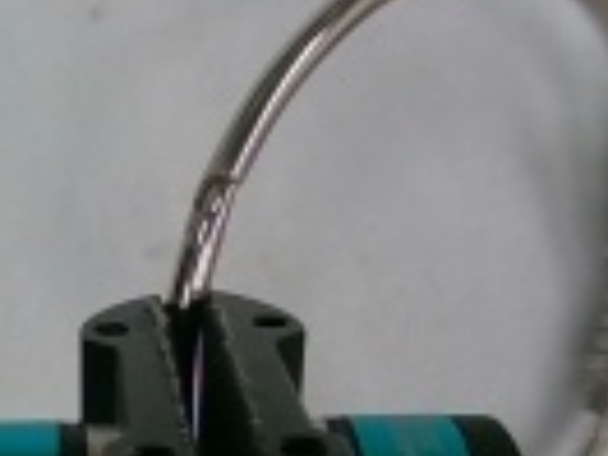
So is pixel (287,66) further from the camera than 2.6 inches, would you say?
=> Yes.
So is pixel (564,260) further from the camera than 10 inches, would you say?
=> No.
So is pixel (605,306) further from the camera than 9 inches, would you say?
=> No.
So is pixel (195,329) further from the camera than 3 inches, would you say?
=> Yes.
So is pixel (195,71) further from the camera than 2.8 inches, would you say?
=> Yes.
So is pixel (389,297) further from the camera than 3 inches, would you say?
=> Yes.
